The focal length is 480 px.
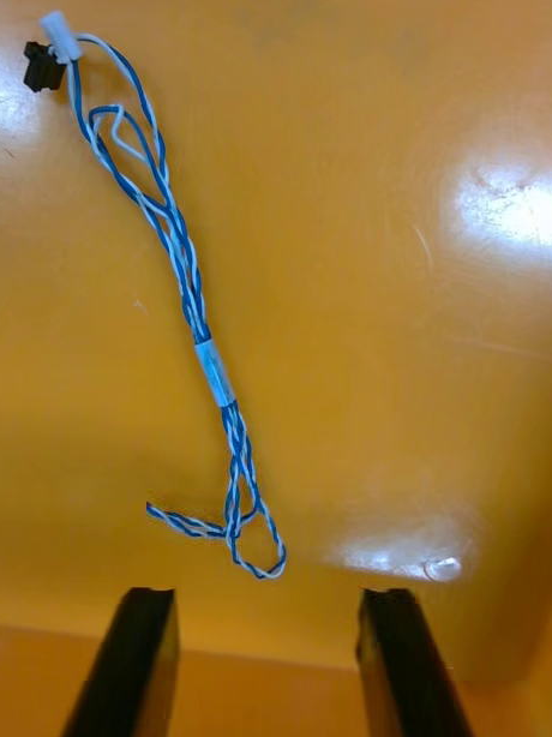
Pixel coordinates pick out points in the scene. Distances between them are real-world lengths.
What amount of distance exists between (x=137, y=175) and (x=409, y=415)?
0.344ft

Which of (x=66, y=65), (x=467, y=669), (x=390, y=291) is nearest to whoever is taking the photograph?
(x=66, y=65)

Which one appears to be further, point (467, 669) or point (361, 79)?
point (467, 669)

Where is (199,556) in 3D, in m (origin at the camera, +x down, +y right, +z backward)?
(0.064, -0.026, -0.159)

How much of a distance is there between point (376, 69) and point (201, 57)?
44mm

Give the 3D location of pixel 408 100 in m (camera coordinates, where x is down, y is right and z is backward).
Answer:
(-0.070, 0.034, -0.123)

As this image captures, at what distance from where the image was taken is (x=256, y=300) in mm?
135

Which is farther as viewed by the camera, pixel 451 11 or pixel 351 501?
pixel 351 501

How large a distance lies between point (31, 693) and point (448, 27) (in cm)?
22.4

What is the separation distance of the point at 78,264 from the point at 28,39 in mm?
54

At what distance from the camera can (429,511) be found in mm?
159

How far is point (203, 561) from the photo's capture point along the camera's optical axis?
6.28 inches

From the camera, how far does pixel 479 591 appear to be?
0.17m

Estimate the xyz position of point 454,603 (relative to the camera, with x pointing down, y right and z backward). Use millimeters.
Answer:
(86, 65, -171)

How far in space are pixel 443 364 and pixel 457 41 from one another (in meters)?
0.09

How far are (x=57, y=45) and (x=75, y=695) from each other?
0.600ft

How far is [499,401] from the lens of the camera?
14.9cm

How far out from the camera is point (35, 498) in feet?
0.49

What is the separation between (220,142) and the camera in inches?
4.84

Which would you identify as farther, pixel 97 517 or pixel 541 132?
pixel 97 517

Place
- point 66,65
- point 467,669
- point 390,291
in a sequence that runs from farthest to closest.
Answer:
point 467,669 > point 390,291 > point 66,65

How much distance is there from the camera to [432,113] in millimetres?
124

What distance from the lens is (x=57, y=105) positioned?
0.389ft
